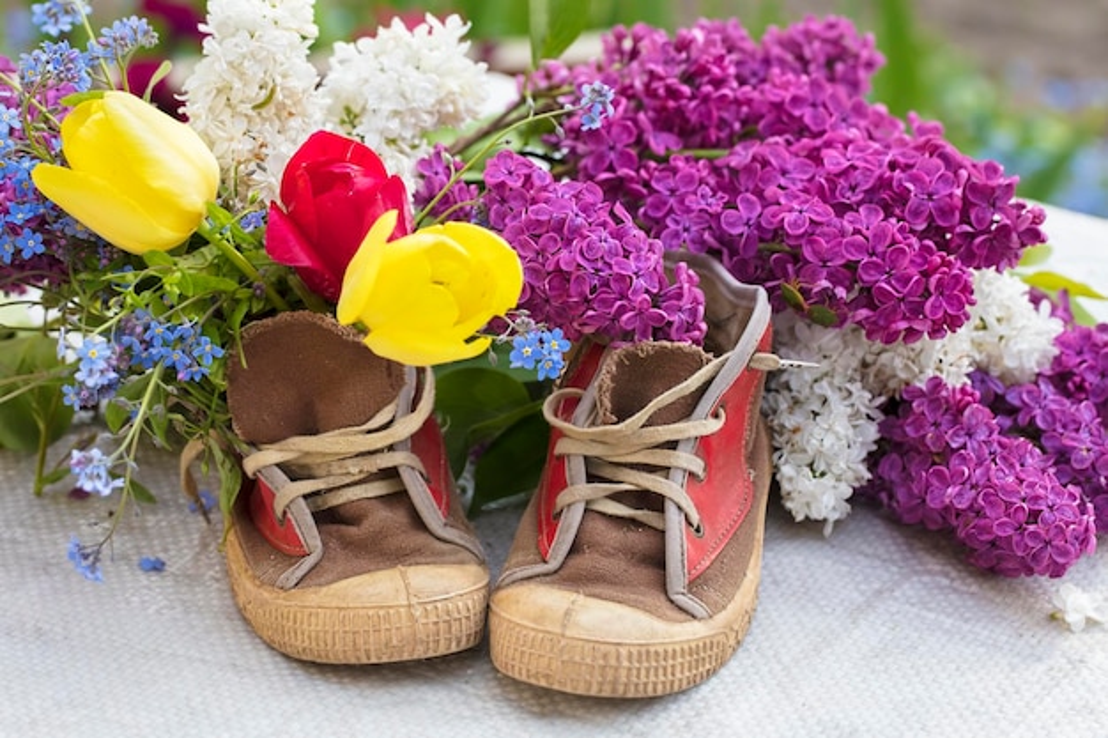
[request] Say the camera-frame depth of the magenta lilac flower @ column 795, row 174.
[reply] 66.6 centimeters.
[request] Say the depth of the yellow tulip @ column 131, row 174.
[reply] 56.9 centimeters.
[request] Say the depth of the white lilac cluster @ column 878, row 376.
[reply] 67.8 centimeters.
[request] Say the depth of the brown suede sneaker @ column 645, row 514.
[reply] 60.9 centimeters.
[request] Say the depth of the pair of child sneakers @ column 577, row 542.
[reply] 60.4 centimeters.
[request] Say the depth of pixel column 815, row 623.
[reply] 63.0 centimeters.
